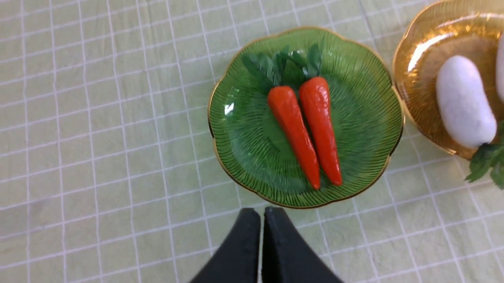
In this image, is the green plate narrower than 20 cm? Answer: No.
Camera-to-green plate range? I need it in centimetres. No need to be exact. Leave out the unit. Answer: 48
